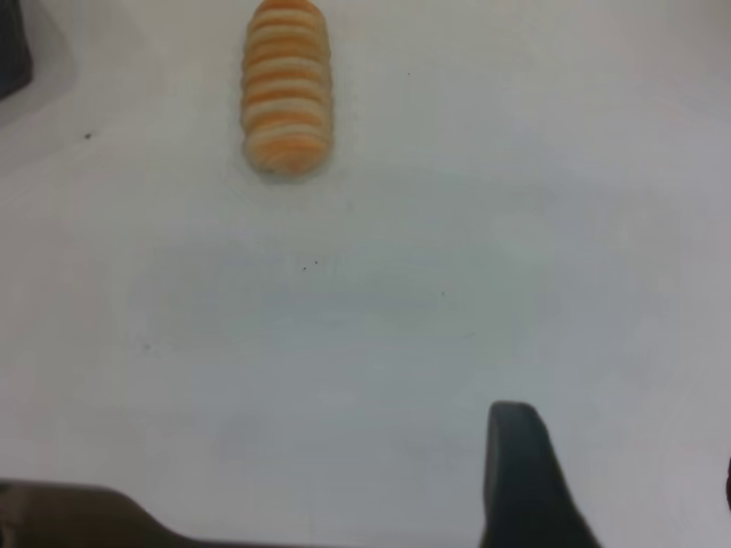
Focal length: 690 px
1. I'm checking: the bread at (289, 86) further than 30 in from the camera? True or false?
False.
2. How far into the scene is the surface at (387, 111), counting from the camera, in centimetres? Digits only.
52.6
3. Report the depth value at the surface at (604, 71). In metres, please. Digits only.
0.545
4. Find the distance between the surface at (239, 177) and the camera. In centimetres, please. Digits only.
49.9
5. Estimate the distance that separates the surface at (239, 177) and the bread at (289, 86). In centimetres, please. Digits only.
7.4
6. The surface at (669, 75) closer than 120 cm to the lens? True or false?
True.
